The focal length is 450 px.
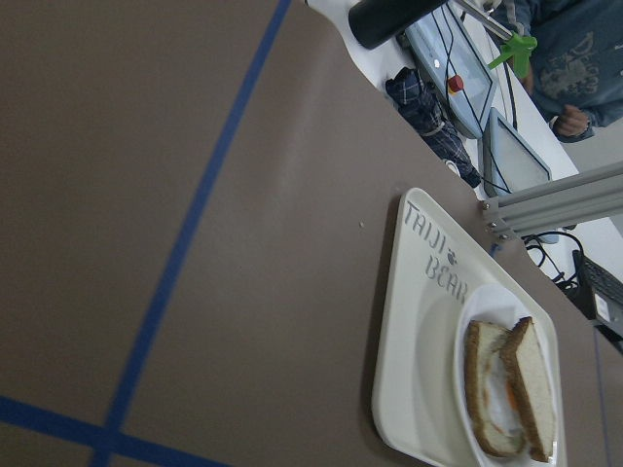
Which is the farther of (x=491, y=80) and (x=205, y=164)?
(x=491, y=80)

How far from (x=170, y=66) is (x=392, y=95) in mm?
436

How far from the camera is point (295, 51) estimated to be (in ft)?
1.373

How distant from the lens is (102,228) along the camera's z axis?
0.260 metres

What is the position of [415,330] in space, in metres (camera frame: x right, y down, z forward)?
(0.102, 0.093, 0.448)

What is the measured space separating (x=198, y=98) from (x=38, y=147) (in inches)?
4.64

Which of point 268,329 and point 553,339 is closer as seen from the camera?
point 268,329

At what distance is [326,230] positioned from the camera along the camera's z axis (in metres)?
0.393

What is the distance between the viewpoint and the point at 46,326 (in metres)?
0.230

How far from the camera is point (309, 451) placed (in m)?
0.325

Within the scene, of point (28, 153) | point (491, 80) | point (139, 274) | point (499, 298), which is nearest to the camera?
point (28, 153)

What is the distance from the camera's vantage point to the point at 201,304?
29.3 cm

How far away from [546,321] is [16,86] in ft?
2.275

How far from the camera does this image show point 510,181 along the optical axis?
0.914 meters

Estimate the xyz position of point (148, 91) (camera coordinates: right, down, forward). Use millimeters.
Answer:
(-109, -96, 301)

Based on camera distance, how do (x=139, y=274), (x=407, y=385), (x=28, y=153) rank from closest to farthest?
(x=28, y=153), (x=139, y=274), (x=407, y=385)

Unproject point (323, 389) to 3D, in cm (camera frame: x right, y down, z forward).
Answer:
(0.9, 11.8, 34.8)

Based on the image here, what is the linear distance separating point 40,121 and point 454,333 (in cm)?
43.4

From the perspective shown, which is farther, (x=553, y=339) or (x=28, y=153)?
(x=553, y=339)

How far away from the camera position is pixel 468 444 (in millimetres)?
471

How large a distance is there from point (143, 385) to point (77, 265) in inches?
3.03

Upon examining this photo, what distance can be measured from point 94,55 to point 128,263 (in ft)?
0.430

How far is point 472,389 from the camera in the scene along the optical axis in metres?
0.473
